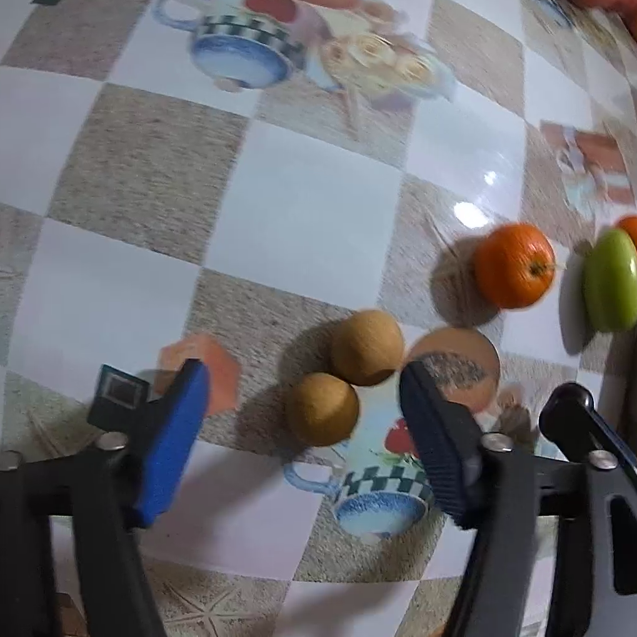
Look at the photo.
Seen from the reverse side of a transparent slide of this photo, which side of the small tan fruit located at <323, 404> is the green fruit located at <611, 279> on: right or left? left
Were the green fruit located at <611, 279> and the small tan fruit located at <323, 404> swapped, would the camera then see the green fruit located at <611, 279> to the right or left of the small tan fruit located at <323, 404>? left
